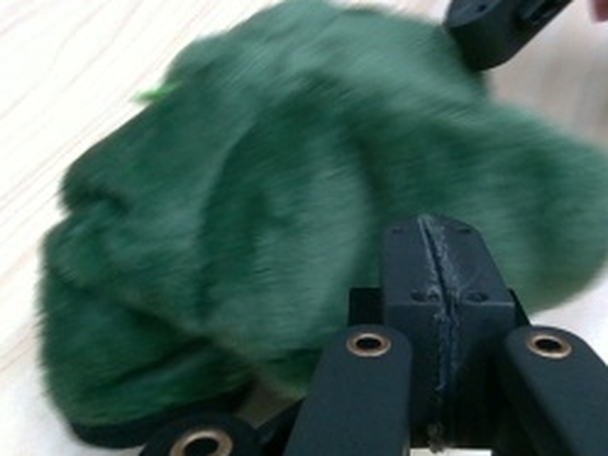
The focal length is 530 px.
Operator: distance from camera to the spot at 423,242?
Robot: About 97mm
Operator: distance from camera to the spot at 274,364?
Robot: About 119mm
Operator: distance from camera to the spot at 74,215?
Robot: About 143mm
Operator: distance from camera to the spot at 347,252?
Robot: About 126mm
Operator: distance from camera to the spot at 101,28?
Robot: About 301mm
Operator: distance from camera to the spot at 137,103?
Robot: About 258mm
